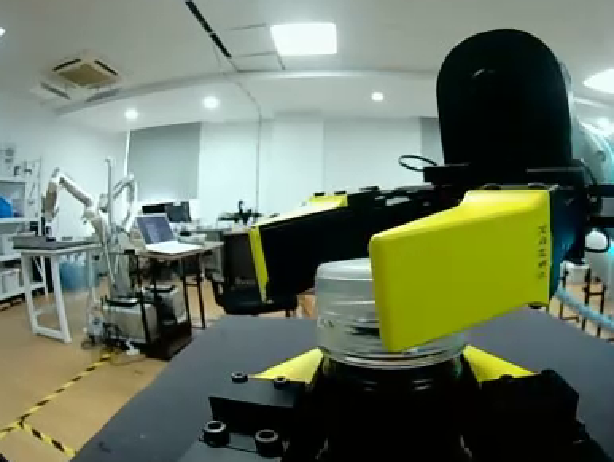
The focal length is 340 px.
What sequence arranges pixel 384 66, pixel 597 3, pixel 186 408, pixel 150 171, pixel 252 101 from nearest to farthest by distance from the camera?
pixel 186 408 < pixel 597 3 < pixel 384 66 < pixel 252 101 < pixel 150 171

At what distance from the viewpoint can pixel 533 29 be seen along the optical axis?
1859 mm

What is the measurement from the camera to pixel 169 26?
85.44 inches

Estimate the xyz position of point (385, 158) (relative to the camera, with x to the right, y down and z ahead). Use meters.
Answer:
(0.991, -0.928, 4.162)

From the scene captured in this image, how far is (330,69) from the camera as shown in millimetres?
3076

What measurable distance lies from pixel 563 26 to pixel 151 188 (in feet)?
17.144

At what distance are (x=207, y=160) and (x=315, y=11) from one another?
2.812m

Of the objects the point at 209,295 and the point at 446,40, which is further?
the point at 209,295

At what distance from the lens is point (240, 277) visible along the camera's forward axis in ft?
6.524

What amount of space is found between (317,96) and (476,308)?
3880 millimetres

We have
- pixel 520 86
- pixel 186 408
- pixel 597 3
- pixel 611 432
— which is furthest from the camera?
pixel 597 3

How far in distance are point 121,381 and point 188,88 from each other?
2849 millimetres

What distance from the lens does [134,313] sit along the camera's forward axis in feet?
6.892

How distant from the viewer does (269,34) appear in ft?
7.953

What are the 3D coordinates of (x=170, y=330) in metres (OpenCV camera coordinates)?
(-1.071, 0.748, 2.369)

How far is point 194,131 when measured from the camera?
4.474m

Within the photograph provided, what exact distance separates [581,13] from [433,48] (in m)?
1.360

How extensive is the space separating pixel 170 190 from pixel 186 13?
289.4 cm

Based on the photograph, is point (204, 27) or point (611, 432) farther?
point (204, 27)

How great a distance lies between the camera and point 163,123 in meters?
4.409

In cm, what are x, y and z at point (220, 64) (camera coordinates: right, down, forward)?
(-92.2, -157.8, 295.1)

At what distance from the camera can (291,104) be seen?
389.4cm

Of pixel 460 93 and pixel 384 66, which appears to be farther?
pixel 384 66
